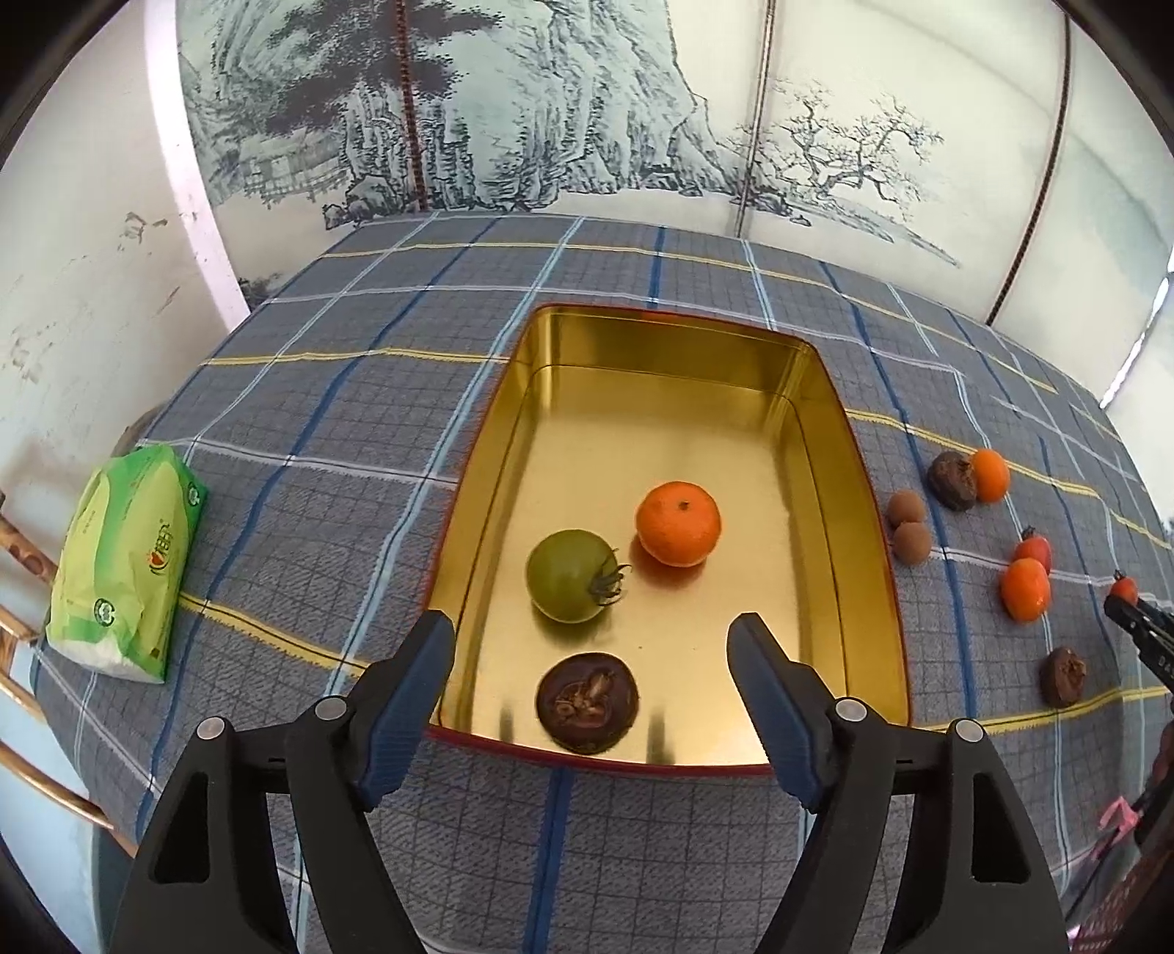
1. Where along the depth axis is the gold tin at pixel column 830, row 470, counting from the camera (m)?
Looks like 0.219 metres.
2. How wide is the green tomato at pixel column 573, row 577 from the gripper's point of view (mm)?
Close to 38 millimetres.
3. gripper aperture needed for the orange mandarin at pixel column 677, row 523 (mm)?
Maybe 39 millimetres.
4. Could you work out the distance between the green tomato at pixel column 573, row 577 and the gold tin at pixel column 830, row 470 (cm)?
Roughly 15.3 centimetres in a straight line.
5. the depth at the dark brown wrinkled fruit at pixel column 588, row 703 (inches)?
Estimated at 5.7 inches.
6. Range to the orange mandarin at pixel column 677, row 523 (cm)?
Approximately 18.8 centimetres.
